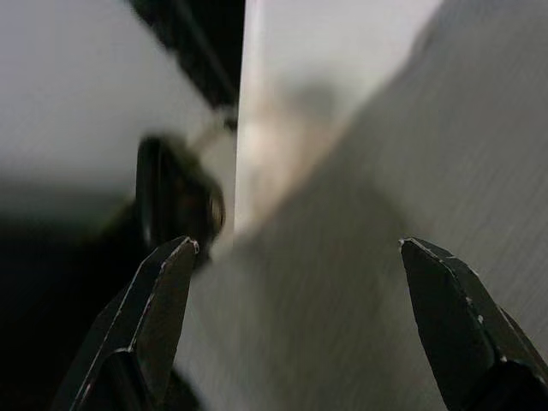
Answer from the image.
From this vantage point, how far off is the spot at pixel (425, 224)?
13.3 cm

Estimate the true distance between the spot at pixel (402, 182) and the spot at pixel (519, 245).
4.6 cm

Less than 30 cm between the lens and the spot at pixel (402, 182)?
yes

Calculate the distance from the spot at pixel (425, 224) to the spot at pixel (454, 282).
5.6 cm

